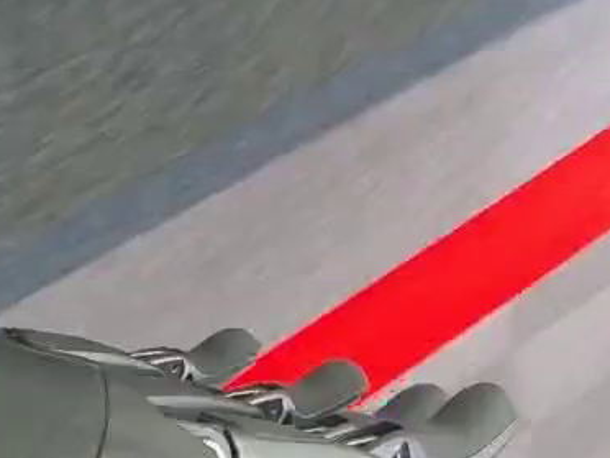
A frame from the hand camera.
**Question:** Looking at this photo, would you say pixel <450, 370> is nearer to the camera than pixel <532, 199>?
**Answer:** No

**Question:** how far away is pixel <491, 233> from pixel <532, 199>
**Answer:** Roughly 27mm in a straight line.

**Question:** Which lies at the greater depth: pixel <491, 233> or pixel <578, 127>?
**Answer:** That would be pixel <578, 127>.

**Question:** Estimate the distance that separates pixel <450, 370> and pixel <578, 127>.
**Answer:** Around 647mm.

